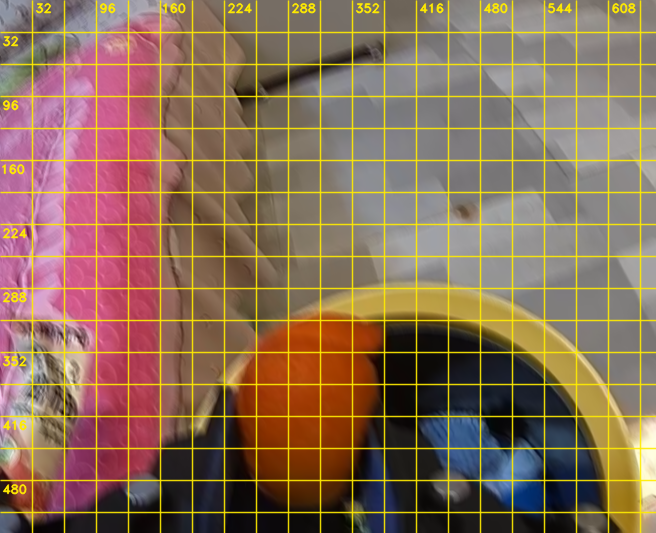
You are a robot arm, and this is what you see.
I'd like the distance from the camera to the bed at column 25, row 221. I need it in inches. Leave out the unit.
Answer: 15.1
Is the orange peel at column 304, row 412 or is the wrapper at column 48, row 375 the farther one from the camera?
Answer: wrapper
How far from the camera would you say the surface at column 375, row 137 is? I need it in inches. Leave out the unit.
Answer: 41.8
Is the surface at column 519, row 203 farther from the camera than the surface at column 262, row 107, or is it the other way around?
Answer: surface at column 262, row 107
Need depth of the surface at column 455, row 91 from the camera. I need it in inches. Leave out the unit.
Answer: 42.6
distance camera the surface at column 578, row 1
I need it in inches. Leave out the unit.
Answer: 46.8
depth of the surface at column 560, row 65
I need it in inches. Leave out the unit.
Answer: 40.8
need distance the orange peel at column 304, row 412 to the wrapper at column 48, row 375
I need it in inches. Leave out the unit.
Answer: 5.0
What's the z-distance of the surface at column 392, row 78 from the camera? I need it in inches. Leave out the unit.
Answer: 46.3
